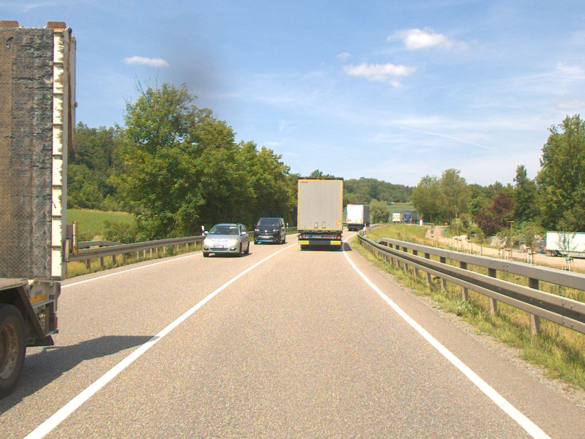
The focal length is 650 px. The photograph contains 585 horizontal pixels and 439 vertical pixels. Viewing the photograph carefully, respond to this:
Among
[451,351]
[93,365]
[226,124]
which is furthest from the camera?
[226,124]

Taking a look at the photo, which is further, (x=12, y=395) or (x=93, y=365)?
(x=93, y=365)

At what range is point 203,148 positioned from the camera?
55601 millimetres

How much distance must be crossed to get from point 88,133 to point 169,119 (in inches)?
1861

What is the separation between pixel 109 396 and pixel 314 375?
2.04 meters

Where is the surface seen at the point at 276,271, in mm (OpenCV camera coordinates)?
(-533, 1618, 21270)

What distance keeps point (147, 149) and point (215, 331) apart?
48.9 meters

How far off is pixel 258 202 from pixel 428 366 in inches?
2587

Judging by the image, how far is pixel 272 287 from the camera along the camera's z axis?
15931mm

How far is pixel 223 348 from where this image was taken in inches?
317

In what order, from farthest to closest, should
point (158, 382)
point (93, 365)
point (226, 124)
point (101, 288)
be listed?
point (226, 124) > point (101, 288) > point (93, 365) > point (158, 382)

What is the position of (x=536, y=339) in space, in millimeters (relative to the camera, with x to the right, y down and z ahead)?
(3224, 1516, 8469)

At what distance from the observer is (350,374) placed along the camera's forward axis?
22.0ft

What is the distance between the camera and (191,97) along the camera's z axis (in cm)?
5460

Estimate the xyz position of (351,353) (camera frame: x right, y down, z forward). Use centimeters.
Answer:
(72, 155, 786)

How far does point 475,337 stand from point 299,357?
9.57ft

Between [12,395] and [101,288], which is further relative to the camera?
[101,288]

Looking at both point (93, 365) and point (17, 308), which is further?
point (93, 365)

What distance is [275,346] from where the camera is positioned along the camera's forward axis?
8.13 metres

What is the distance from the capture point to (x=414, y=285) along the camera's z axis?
16.4 meters

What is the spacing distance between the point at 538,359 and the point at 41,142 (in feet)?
20.5

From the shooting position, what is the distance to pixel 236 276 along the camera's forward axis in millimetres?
19278

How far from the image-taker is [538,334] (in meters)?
8.50
